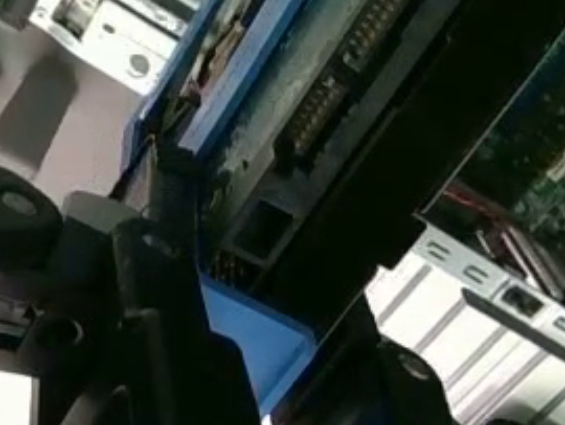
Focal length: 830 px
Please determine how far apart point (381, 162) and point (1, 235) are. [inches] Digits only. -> 2.3
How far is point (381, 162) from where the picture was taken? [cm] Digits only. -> 13.1
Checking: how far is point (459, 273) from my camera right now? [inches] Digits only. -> 15.0
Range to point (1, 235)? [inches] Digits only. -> 4.0
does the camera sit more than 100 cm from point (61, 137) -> No
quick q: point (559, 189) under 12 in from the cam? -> No
